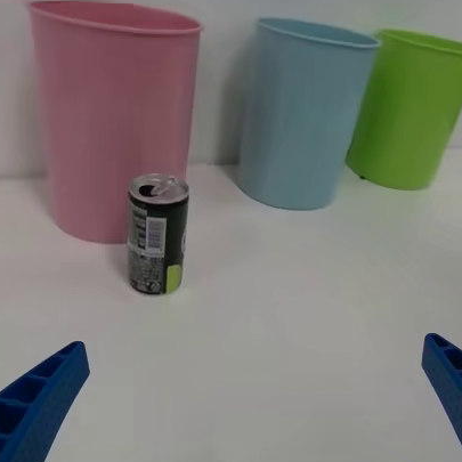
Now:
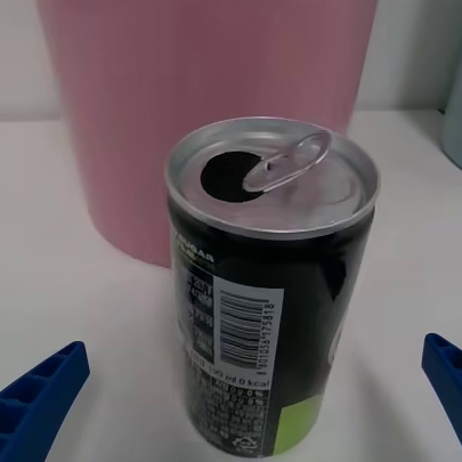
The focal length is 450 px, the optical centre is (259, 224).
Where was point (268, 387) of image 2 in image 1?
[163, 256]
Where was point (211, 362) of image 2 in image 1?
[144, 249]
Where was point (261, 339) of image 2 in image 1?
[160, 236]
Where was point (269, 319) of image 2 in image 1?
[162, 228]
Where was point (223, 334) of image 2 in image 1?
[149, 236]
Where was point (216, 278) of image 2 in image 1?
[147, 217]
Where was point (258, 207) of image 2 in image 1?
[156, 197]
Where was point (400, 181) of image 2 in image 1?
[215, 201]
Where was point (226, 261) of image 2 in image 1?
[150, 211]
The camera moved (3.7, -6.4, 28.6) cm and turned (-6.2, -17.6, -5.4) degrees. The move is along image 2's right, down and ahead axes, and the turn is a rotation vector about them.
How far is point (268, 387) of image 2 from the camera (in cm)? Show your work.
In image 1: (163, 256)
Lens distortion: small
Corrected for the turn = (163, 256) rotated by (6.2, 17.6, 5.4) degrees = (303, 204)
Parallax in y = 204 - 387 = -183 px
Pixels from centre = 204 - 224 = -20 px
Depth = (focal length * move down - pixels from centre * move ahead) / parallax = (450 * (-6.4) - (-20) * 28.6) / (-183) = (-2880 - (-572)) / (-183) = -2308 / (-183) = 12.6 cm
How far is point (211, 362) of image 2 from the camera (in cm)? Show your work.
In image 1: (144, 249)
Lens distortion: small
Corrected for the turn = (144, 249) rotated by (6.2, 17.6, 5.4) degrees = (285, 196)
Parallax in y = 196 - 362 = -166 px
Pixels from centre = 196 - 224 = -28 px
Depth = (focal length * move down - pixels from centre * move ahead) / parallax = (450 * (-6.4) - (-28) * 28.6) / (-166) = (-2880 - (-800.8)) / (-166) = -2079.2 / (-166) = 12.5 cm
